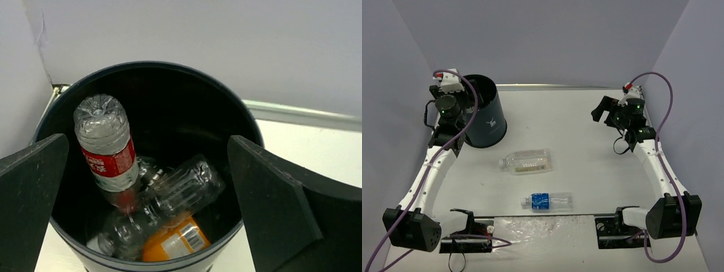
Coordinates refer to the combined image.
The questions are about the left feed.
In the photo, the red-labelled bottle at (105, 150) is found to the left of the gripper.
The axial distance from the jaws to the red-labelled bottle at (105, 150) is 7.3 cm.
